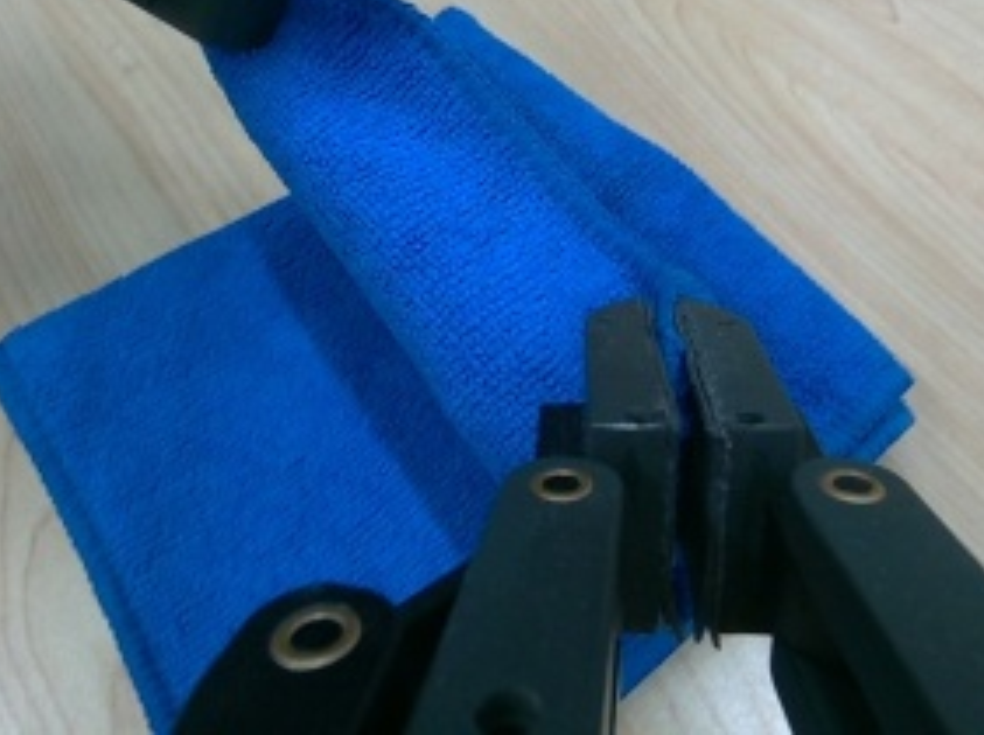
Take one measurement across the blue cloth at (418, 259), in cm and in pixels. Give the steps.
Physical size ≈ 17.8 cm
Edge pixels: (12, 416), (676, 161)
Size in the image = sqrt((676 - 12)^2 + (416 - 161)^2) = 711 px
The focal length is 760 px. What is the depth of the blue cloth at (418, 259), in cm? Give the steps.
Depth = focal length * physical size / size in the image = 760 * 17.8 / 711 = 19.0 cm
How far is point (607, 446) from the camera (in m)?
0.074
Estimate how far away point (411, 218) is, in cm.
11.7
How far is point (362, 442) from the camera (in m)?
0.175
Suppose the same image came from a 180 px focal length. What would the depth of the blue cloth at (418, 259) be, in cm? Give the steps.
Depth = focal length * physical size / size in the image = 180 * 17.8 / 711 = 4.5 cm
